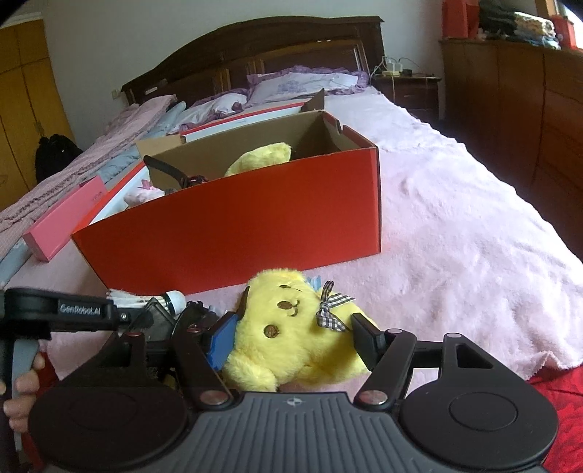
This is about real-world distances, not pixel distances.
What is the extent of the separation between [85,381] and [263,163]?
0.263 m

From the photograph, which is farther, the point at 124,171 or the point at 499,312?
the point at 124,171

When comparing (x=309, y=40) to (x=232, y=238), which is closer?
(x=232, y=238)

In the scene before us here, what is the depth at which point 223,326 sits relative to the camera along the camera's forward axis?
0.368 ft

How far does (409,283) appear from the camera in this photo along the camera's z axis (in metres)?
0.244

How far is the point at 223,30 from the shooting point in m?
1.437

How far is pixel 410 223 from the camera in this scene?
1.025ft

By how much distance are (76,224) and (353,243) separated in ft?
2.357

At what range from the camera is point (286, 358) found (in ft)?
0.410

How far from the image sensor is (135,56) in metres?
1.546

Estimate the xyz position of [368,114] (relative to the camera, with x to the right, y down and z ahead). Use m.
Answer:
(0.252, -0.474, 0.814)

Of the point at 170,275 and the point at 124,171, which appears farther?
the point at 124,171

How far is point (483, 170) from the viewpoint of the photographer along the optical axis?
39.7 cm

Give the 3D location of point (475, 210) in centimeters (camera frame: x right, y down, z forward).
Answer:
(24.5, -5.9, 30.7)

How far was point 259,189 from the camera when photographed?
230 mm

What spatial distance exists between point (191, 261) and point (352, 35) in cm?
200.6

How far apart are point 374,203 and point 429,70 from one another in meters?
2.049

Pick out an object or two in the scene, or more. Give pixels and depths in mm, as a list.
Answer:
- yellow plush toy (292, 328): 132 mm
- pink box lid (66, 218): 528 mm
